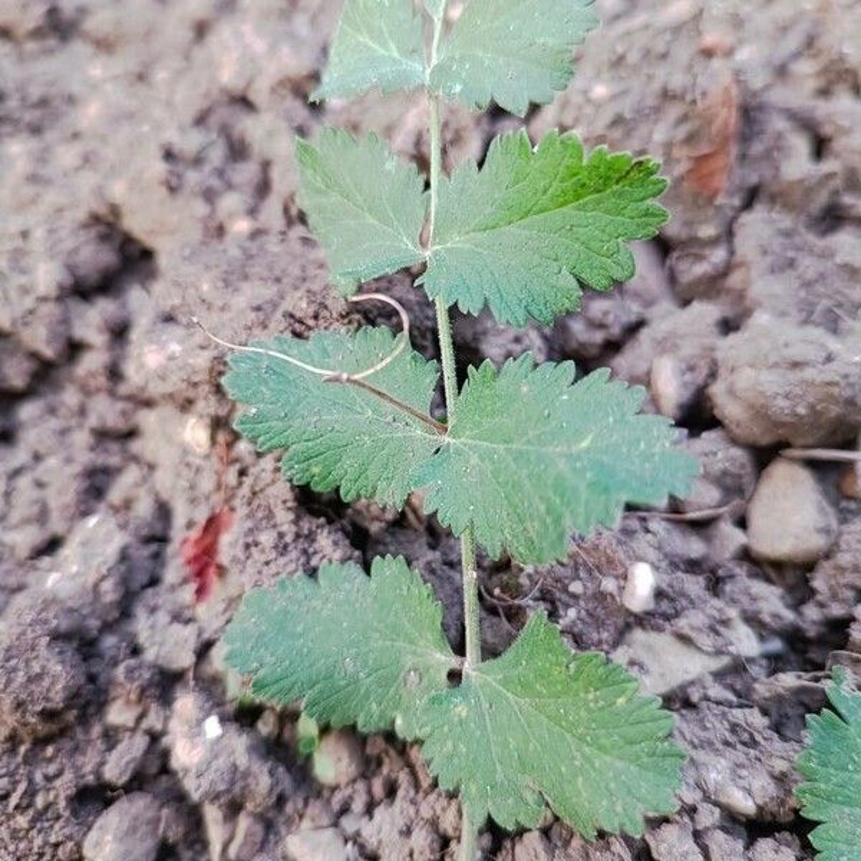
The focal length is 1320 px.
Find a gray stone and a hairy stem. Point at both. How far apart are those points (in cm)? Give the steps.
Gray stone: at (666, 660), depth ≈ 19.3 cm
Hairy stem: at (451, 405), depth ≈ 18.7 cm
Gap in the image plane ≈ 4.9 cm
Depth gap = 19.3 - 18.7 = 0.6 cm
Total distance = √(gap in the image plane² + depth gap²) = √(4.9² + 0.6²) = 4.9 cm
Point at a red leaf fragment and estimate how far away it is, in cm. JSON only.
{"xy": [205, 553], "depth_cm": 20.6}
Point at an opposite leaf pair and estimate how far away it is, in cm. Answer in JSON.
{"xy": [474, 462], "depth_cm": 17.7}
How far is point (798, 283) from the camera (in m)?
0.213
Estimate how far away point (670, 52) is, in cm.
22.5
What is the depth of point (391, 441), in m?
0.186
